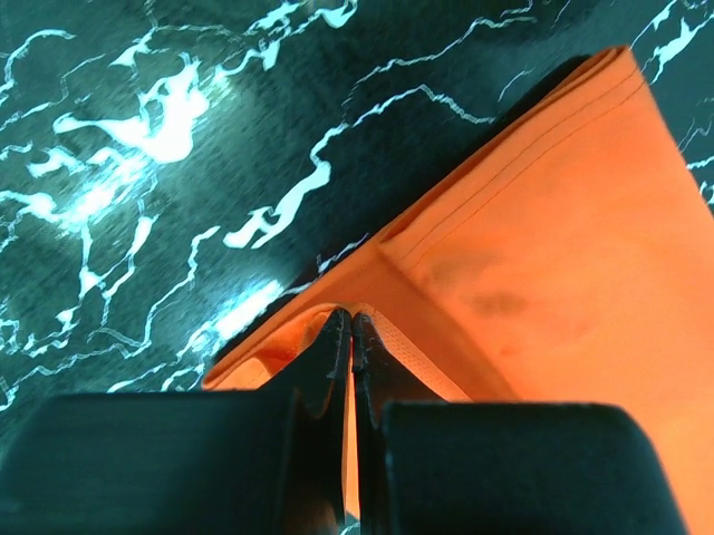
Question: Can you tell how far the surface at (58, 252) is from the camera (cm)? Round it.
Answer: 18

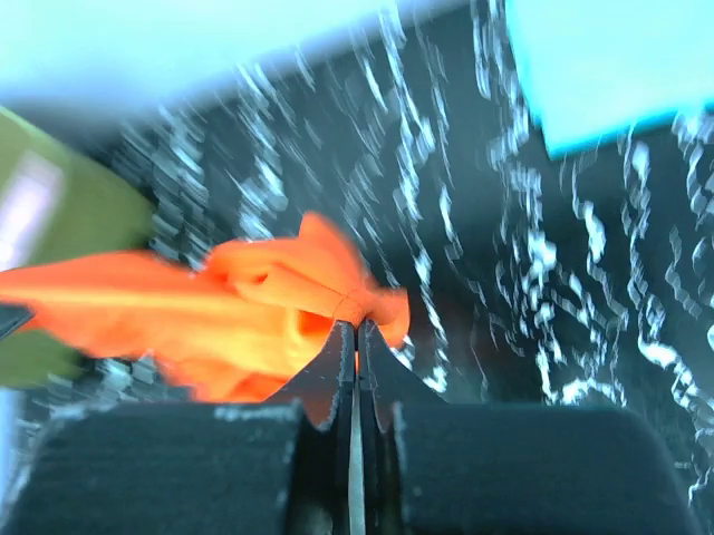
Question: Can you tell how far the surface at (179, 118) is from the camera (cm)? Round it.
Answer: 71

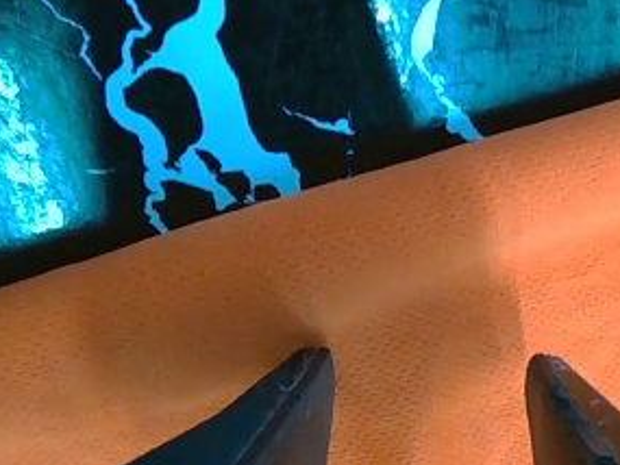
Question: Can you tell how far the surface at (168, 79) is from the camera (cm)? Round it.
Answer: 13

